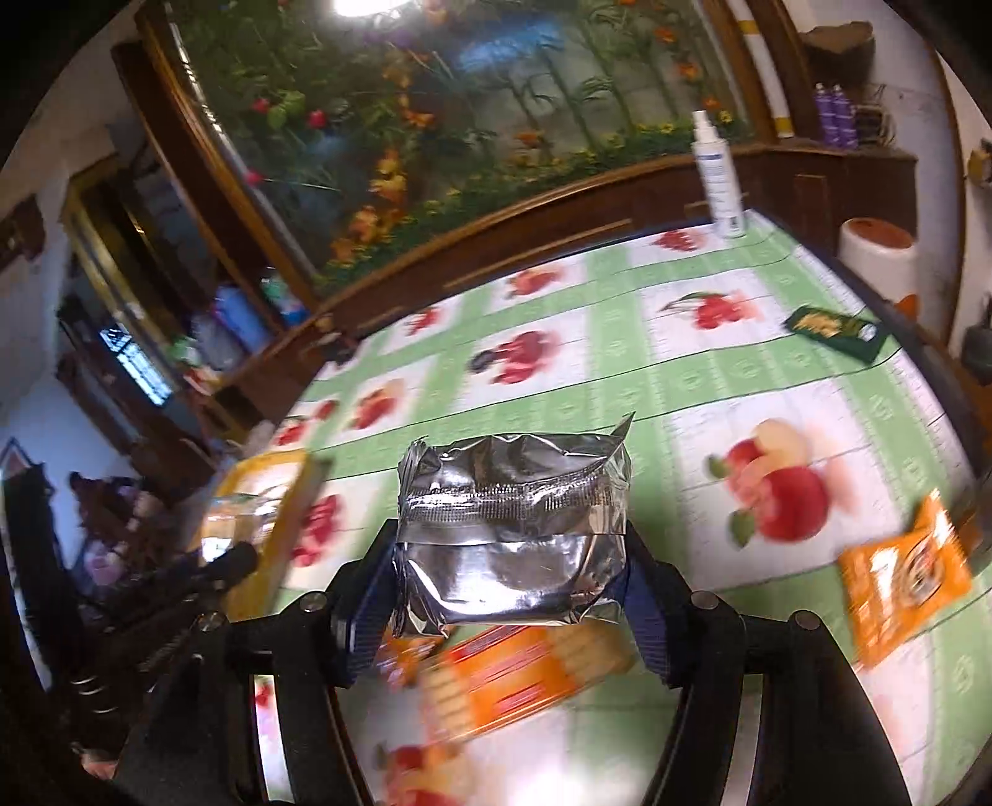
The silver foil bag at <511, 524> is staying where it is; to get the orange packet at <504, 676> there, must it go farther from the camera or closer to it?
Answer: Closer.
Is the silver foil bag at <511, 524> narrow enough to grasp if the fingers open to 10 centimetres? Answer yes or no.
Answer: Yes.
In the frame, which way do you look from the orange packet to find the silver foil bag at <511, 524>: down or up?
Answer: Up.
